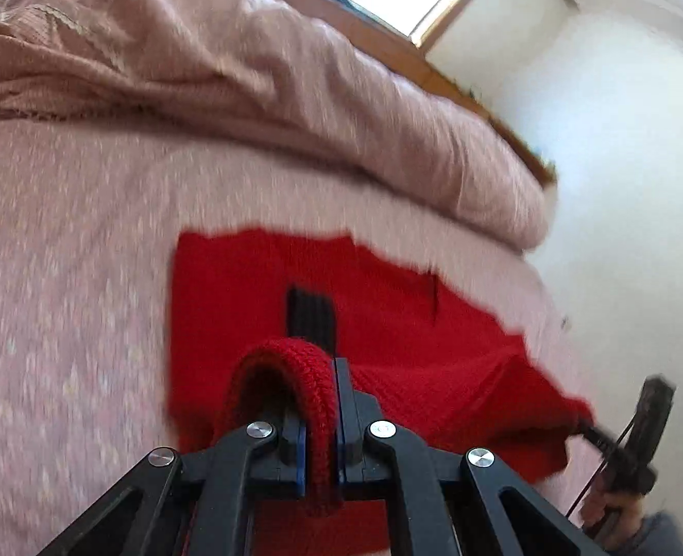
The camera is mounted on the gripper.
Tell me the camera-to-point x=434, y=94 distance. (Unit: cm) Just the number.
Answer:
193.7
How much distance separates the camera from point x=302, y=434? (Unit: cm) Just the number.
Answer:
7.8
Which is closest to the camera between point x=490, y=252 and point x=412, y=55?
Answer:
point x=490, y=252
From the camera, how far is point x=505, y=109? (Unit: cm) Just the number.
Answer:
212.2
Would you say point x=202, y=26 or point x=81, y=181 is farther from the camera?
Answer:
point x=202, y=26
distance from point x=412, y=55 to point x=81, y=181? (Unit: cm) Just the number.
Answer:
221.6
